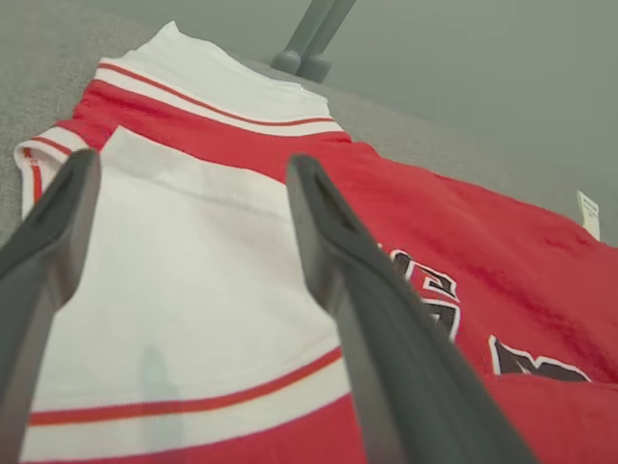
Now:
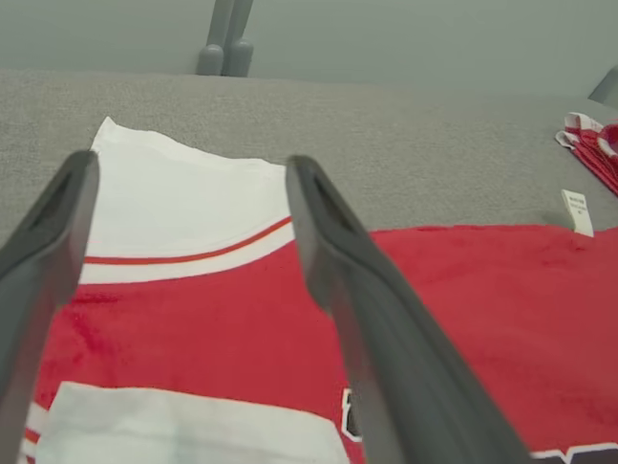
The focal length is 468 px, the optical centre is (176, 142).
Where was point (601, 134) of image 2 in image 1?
out of view
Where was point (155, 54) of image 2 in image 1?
[230, 44]
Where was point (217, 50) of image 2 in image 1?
[294, 57]
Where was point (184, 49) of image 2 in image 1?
[263, 47]
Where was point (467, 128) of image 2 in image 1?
[574, 209]
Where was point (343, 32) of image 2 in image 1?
[427, 75]
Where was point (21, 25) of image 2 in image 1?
out of view
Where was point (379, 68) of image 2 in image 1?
[451, 123]
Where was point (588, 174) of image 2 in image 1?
out of view
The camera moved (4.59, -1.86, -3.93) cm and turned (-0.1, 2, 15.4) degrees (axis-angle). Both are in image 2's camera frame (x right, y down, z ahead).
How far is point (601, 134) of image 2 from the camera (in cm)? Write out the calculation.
Match in image 1: out of view, so can't triangulate
Estimated depth: about 39.1 cm
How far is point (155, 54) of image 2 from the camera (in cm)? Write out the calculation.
Match in image 1: (230, 44)
Lens distortion: small
Without the rotation = (230, 44) rotated by (0.1, -2, -15.4) degrees = (186, 35)
Shift in x = 186 - 155 = 31 px
Pixels from centre = 186 - 176 = 10 px
Depth = (focal length * move right - pixels from centre * move ahead) / shift = (468 * 4.59 - 10 * (-3.93)) / 31 = (2148.12 - (-39.3)) / 31 = 2187.42 / 31 = 70.6 cm
